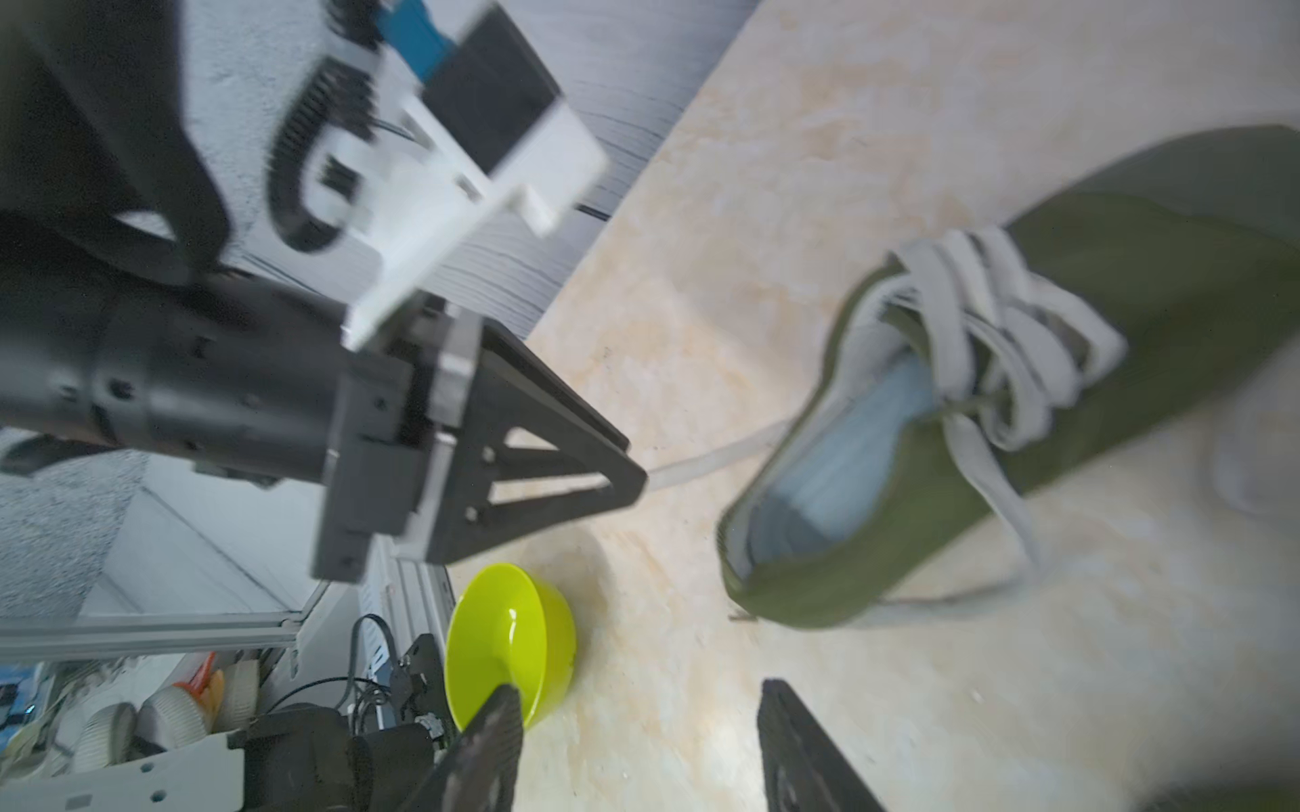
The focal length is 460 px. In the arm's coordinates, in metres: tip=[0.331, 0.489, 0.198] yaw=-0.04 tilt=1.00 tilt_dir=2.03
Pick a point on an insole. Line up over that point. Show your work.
Insole: at (819, 500)
Spot straight below the gripper: (859, 647)
Offset right in the image ≈ -0.003 m
Offset up in the image ≈ 0.064 m
Image right, in the arm's axes = (cos(yaw), sin(yaw)) = (cos(-0.04), sin(-0.04)) = (0.999, -0.040)
Image up, in the arm's axes = (-sin(yaw), cos(yaw)) = (0.040, 0.999)
Move = offset right * image right + offset up * image up = -0.003 * (0.999, -0.040) + 0.064 * (0.040, 0.999) = (0.000, 0.064) m
New position = tip + move = (0.331, 0.489) + (0.000, 0.064) = (0.331, 0.553) m
Length of the move = sqrt(0.000^2 + 0.064^2) = 0.064 m
Lined up already (within 0.02 m)? 0.064 >= 0.02, so no
